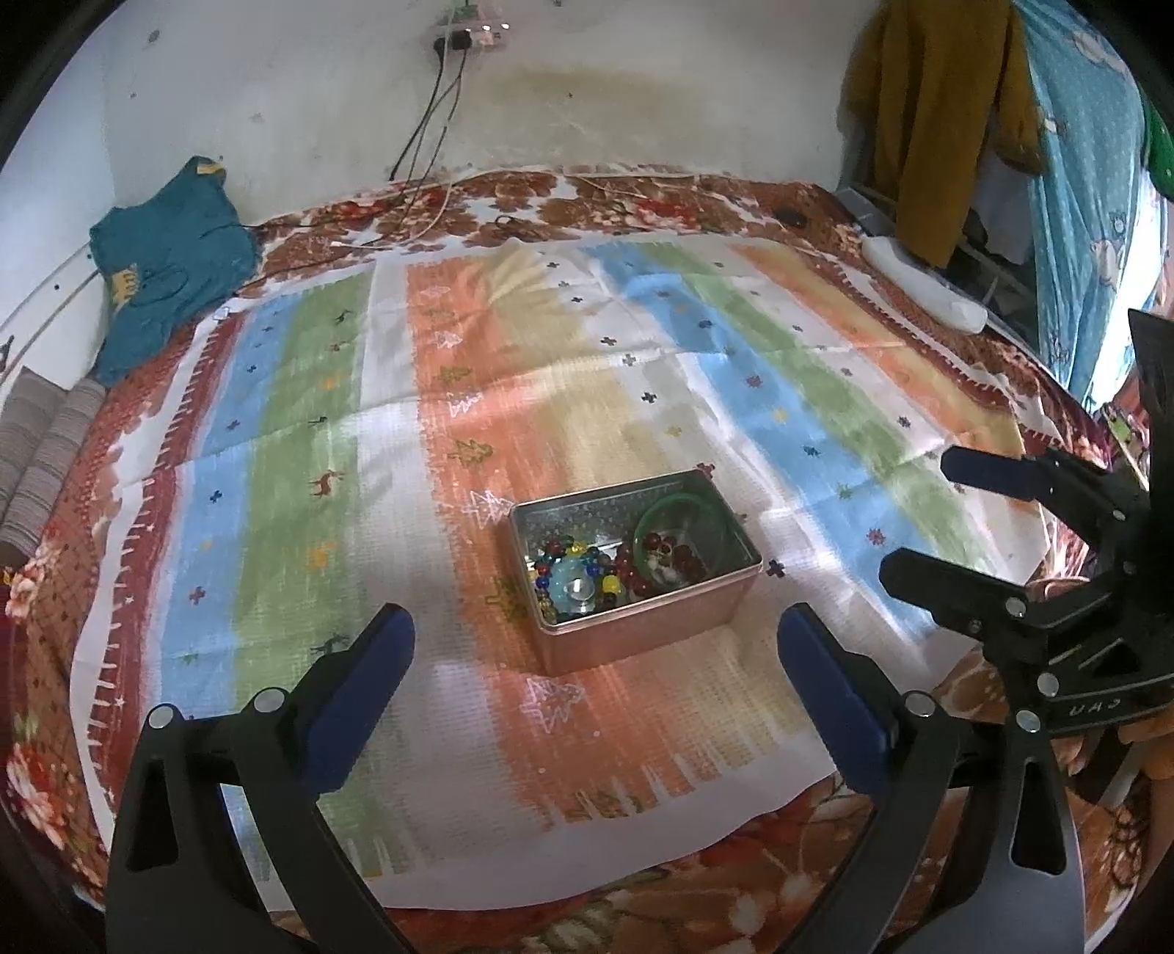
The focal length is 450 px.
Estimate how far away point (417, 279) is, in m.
0.615
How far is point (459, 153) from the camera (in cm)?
83.5
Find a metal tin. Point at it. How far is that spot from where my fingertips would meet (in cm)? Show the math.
Where the fingertips would meet: pixel (594, 601), depth ≈ 13.1 cm
Metal tin: pixel (601, 514), depth ≈ 31.8 cm
Ahead = object depth - fingertip depth = 31.8 - 13.1 = 18.7 cm
Right of the fingertips ≈ 0.5 cm
Down from the fingertips ≈ -1.3 cm
Distance = √(ahead² + right² + down²) = √(18.7² + 0.5² + (-1.3)²) = 18.8 cm
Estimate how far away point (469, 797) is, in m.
0.201
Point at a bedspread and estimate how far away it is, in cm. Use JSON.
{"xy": [328, 452], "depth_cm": 37.3}
